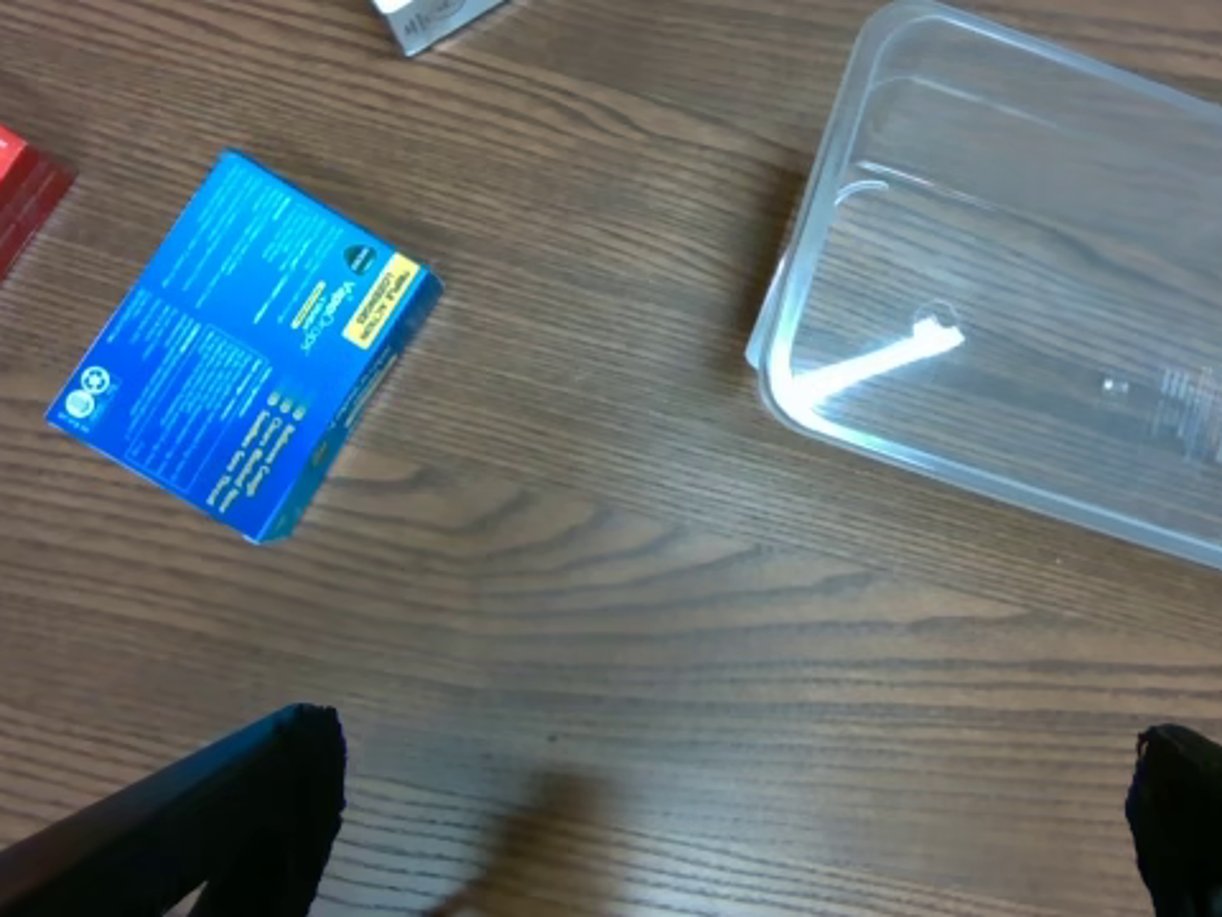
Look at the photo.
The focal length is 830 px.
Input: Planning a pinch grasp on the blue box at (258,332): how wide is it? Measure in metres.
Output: about 0.083 metres
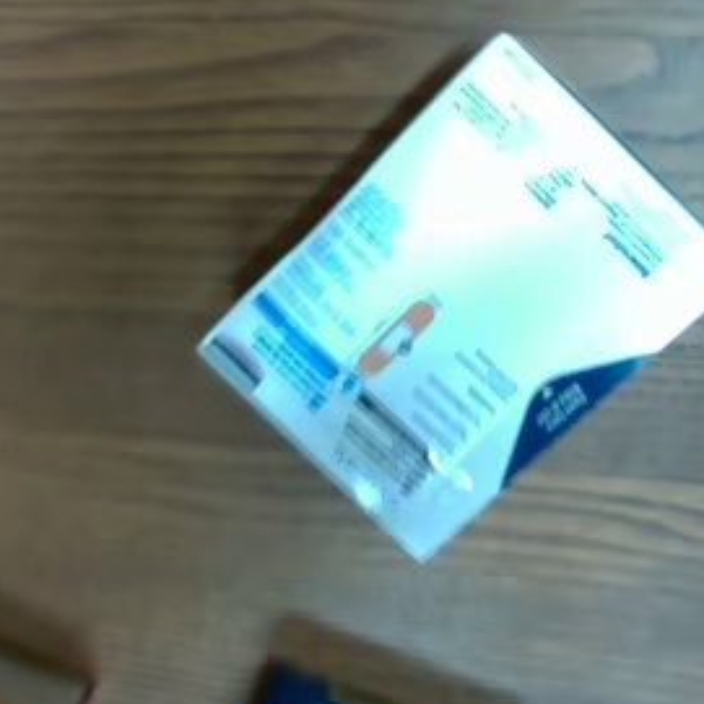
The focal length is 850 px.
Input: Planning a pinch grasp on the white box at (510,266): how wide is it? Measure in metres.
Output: about 0.108 metres
